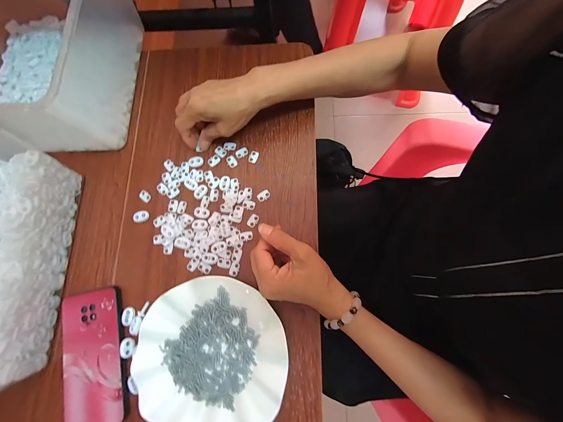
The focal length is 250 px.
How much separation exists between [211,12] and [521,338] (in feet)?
2.34

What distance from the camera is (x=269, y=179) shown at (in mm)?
374

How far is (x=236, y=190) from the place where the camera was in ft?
1.20

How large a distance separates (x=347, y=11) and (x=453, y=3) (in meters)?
0.26

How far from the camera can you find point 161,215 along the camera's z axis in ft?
1.20

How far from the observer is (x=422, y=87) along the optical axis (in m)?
0.35

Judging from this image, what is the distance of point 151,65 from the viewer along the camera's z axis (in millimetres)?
418

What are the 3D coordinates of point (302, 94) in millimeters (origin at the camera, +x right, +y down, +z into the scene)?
(29, -161, 346)

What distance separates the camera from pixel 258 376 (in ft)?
0.99

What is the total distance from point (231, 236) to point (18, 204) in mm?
257

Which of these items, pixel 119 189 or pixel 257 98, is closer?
pixel 257 98

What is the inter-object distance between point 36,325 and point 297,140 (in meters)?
0.43

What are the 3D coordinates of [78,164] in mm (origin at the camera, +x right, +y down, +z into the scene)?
(-321, -73, 393)

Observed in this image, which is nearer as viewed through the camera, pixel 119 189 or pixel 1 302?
pixel 1 302

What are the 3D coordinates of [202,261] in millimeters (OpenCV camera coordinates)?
(-109, 70, 346)

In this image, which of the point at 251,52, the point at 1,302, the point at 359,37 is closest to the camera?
the point at 1,302

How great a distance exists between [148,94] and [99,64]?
11.0 cm

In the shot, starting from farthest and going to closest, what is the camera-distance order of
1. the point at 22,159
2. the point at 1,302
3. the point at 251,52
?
1. the point at 251,52
2. the point at 22,159
3. the point at 1,302

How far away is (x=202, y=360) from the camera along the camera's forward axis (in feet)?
1.03

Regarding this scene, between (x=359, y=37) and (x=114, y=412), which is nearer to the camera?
(x=114, y=412)

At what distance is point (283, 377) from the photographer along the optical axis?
286 millimetres

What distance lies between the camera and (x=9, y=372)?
0.28 metres

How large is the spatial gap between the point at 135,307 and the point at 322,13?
1.40 meters
